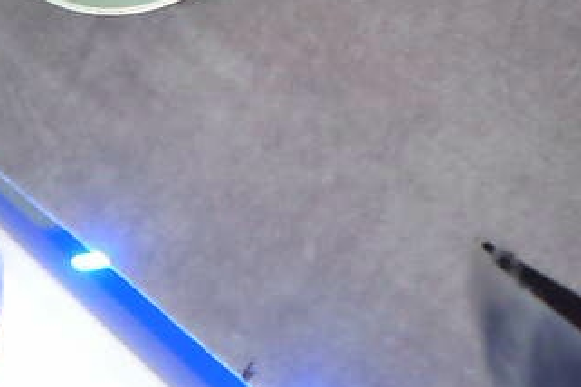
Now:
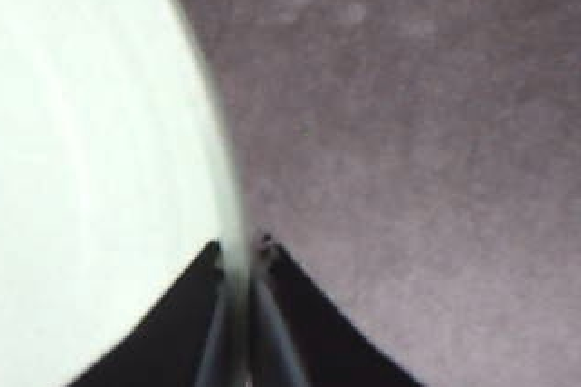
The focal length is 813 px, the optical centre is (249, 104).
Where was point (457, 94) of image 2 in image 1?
out of view
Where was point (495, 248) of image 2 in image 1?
[525, 113]
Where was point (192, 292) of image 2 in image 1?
on the gripper
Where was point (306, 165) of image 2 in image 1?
[351, 23]
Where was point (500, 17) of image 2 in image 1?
out of view
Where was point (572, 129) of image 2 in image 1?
out of view
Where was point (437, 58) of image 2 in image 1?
out of view
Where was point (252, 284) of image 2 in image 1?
on the gripper
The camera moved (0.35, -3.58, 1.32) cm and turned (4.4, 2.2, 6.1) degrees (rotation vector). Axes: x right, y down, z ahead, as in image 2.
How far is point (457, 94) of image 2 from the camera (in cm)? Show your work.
Same point in image 1: out of view, so can't triangulate
Estimated depth ≈ 30.0 cm
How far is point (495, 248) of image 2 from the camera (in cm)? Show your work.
Same point in image 1: (525, 113)
Lens distortion: small
Without the rotation = (525, 113) rotated by (-4.4, -2.2, -6.1) degrees = (494, 148)
Disparity in y = 148 − 248 = -100 px
Pixels from centre = 148 − 104 = 44 px
Depth = (focal length × move down − pixels from centre × move ahead) / disparity = (813 × (-3.58) − 44 × 1.32) / (-100) = (-2910.54 − 58.08) / (-100) = -2968.62 / (-100) = 29.7 cm
